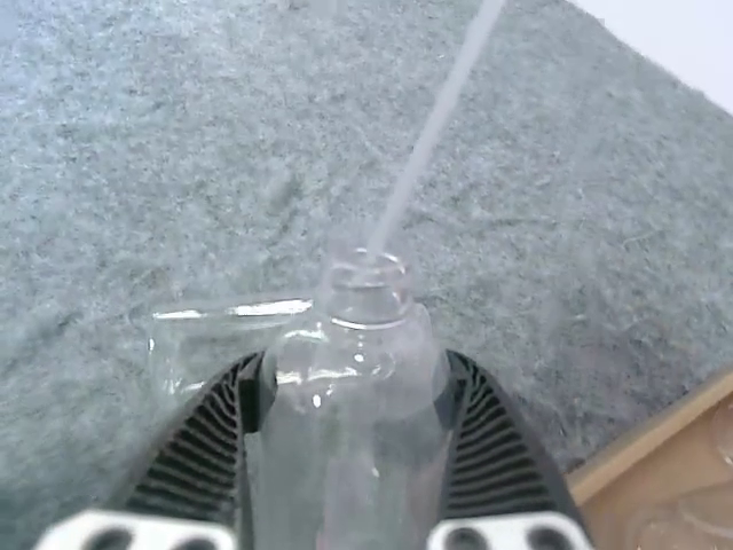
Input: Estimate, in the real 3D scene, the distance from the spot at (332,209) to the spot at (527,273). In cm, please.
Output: Straight line: 10.8 centimeters.
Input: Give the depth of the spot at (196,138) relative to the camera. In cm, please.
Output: Its depth is about 28.5 centimeters.
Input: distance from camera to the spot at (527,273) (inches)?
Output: Close to 10.8 inches.
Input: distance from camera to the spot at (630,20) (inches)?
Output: Roughly 15.3 inches.
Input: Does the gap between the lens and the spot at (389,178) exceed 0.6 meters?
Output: Nope.
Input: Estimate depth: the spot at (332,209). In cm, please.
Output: About 27.2 centimeters.
